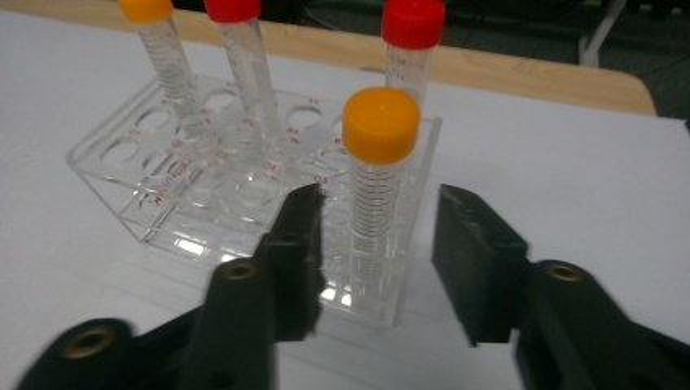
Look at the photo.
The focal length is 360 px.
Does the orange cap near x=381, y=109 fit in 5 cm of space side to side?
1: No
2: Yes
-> 2
